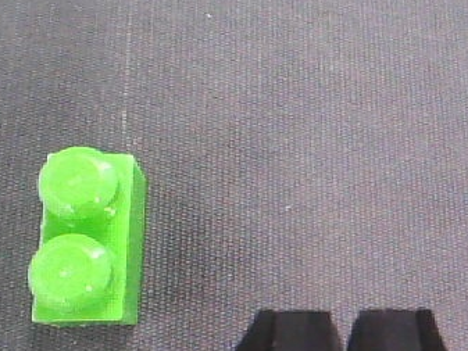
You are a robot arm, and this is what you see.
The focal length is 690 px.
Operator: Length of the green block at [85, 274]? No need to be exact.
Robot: Somewhere around 6 centimeters.
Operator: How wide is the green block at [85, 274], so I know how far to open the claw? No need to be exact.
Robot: It measures about 4 centimeters.
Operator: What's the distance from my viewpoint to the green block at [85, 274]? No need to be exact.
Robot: Maybe 24 centimeters.
